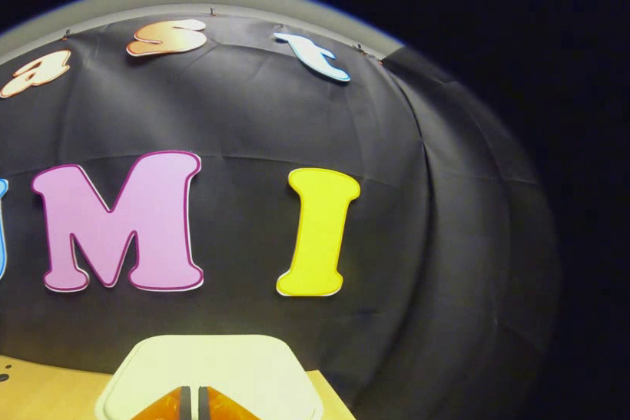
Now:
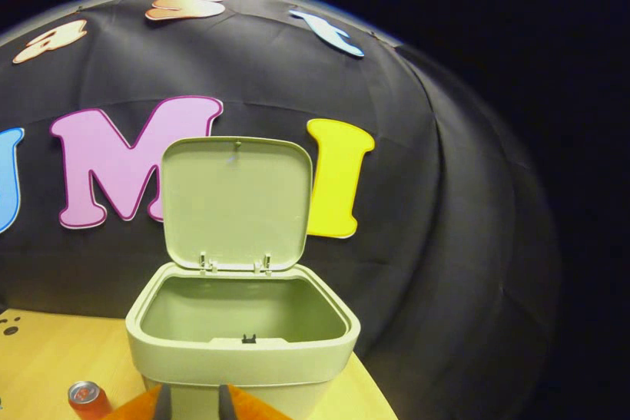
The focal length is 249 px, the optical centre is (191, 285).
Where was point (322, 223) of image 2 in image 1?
[305, 282]
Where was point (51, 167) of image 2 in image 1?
[35, 226]
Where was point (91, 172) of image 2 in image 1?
[72, 235]
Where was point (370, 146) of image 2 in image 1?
[356, 193]
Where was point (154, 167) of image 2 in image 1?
[133, 233]
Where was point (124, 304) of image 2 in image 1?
[110, 363]
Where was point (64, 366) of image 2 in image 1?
[53, 416]
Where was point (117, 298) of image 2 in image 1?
[103, 356]
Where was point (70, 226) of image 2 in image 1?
[54, 288]
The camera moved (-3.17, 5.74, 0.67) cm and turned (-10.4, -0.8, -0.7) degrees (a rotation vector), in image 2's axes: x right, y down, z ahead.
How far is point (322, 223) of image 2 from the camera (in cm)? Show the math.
Same point in image 1: (305, 282)
Lens distortion: too large to triangulate
Depth ≈ 46.0 cm
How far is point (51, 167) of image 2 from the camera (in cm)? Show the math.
Same point in image 1: (35, 226)
Lens distortion: too large to triangulate
Depth ≈ 40.7 cm
